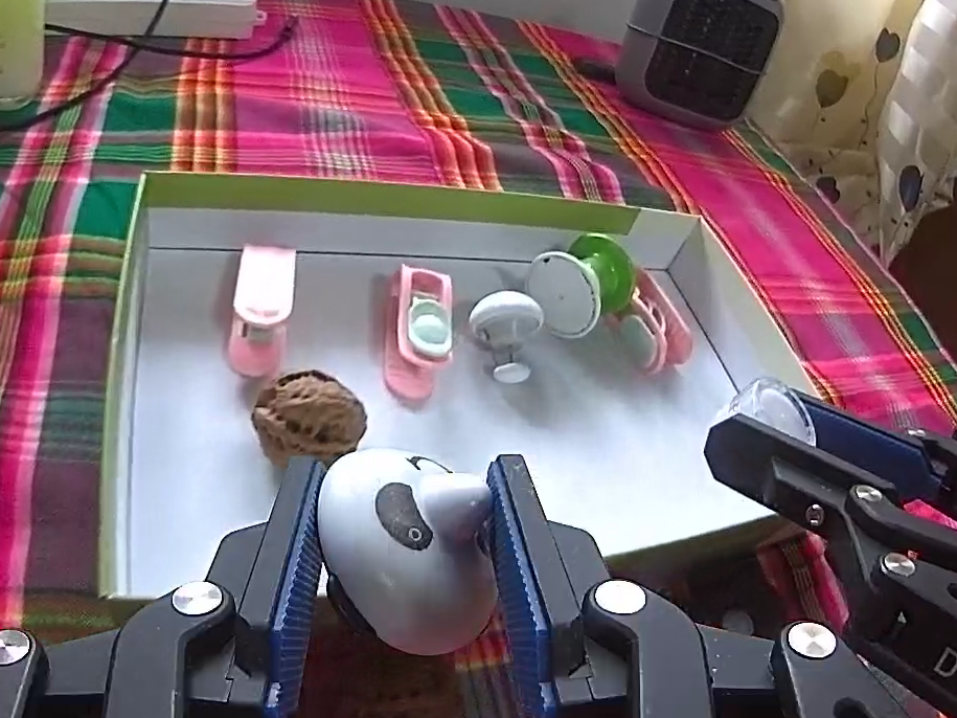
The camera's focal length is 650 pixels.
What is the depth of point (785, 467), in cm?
13.2
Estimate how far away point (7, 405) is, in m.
0.17
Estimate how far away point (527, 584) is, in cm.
8.2
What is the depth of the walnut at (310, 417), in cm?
17.6
